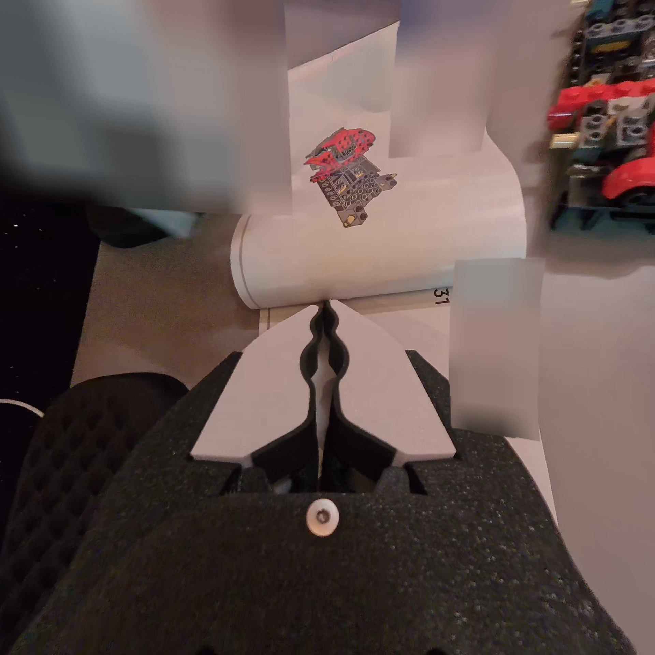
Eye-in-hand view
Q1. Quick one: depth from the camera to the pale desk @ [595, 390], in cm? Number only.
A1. 10.4

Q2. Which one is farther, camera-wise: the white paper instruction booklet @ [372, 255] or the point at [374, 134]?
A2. point at [374, 134]

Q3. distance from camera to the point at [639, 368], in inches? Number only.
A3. 4.0

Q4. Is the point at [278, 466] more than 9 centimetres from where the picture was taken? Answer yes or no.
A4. No

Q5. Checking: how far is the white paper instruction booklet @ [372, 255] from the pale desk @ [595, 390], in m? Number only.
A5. 0.100

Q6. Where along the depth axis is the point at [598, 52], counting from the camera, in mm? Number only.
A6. 129

